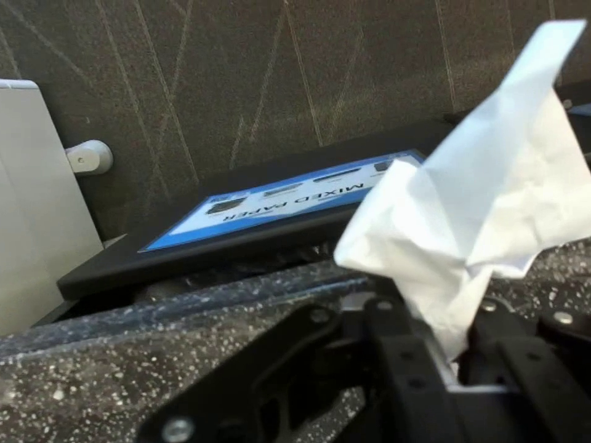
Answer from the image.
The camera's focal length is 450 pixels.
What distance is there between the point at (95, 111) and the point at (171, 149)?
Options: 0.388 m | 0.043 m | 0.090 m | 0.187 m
0.187 m
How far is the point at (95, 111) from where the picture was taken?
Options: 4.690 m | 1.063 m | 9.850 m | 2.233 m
1.063 m
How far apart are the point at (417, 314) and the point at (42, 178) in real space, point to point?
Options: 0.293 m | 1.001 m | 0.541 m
1.001 m
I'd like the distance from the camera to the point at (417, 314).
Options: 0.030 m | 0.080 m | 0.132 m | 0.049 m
0.132 m
